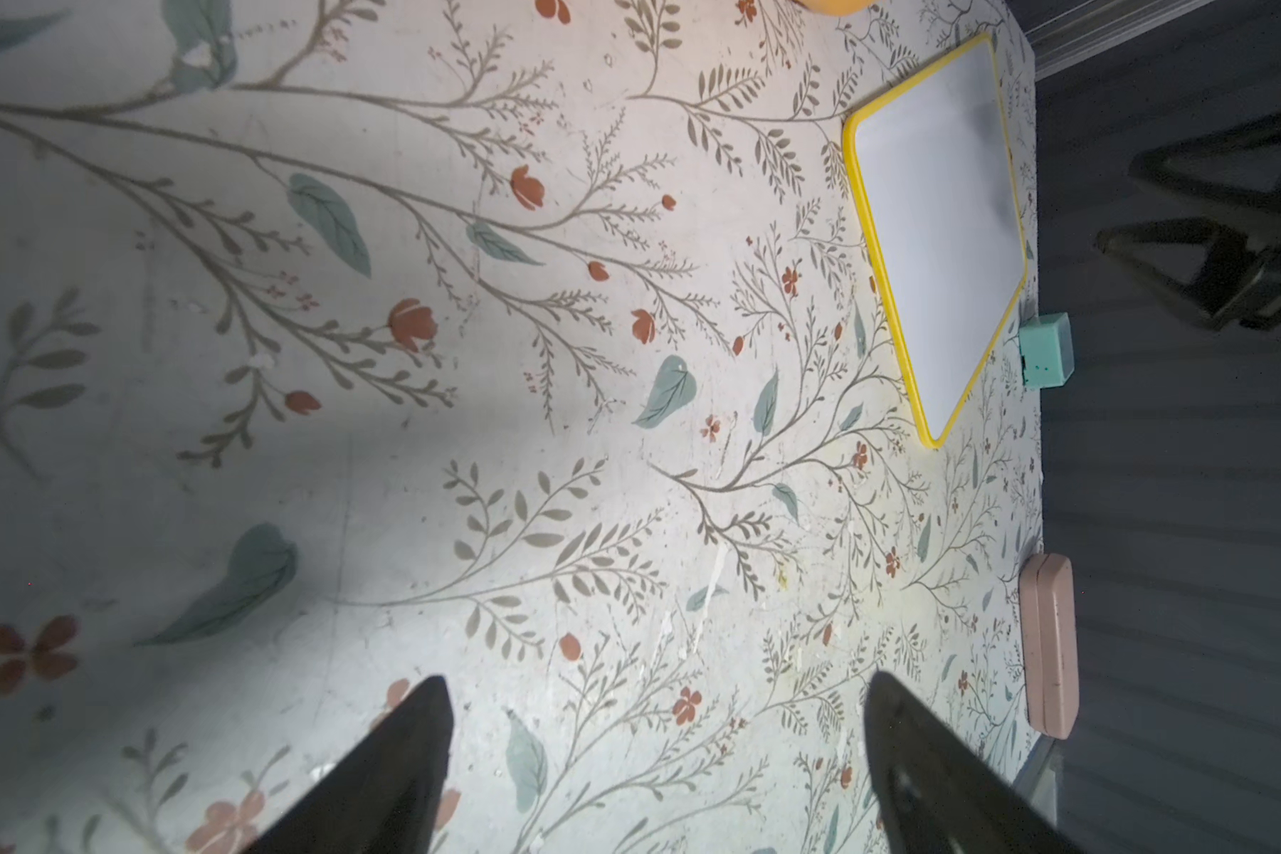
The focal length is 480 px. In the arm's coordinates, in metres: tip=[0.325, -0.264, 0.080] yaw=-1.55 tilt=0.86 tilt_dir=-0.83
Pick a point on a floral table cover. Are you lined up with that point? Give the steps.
Floral table cover: at (434, 360)
Spot straight below the gripper: (516, 619)
Error right in the picture ≈ -0.025 m
Error up in the picture ≈ 0.069 m
Picture right, in the arm's axes = (cos(yaw), sin(yaw)) = (cos(-1.55), sin(-1.55)) = (0.021, -1.000)
Picture up, in the arm's axes = (-sin(yaw), cos(yaw)) = (1.000, 0.021)
Move = error right × picture right + error up × picture up = -0.025 × (0.021, -1.000) + 0.069 × (1.000, 0.021) = (0.068, 0.026) m
New position = tip + move = (0.325, -0.264) + (0.068, 0.026) = (0.393, -0.238) m
Distance to move = √(0.068² + 0.026²) = 0.073 m
Lined up (within 0.02 m)? 0.073 ≥ 0.02, so no
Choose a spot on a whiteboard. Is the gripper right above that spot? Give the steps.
Whiteboard: at (927, 146)
Spot straight below the gripper: (516, 619)
Error right in the picture ≈ 0.296 m
Error up in the picture ≈ 0.247 m
Picture right, in the arm's axes = (cos(yaw), sin(yaw)) = (cos(-1.55), sin(-1.55)) = (0.021, -1.000)
Picture up, in the arm's axes = (-sin(yaw), cos(yaw)) = (1.000, 0.021)
Move = error right × picture right + error up × picture up = 0.296 × (0.021, -1.000) + 0.247 × (1.000, 0.021) = (0.253, -0.291) m
New position = tip + move = (0.325, -0.264) + (0.253, -0.291) = (0.578, -0.555) m
Distance to move = √(0.253² + (-0.291)²) = 0.386 m
Lined up (within 0.02 m)? 0.386 ≥ 0.02, so no
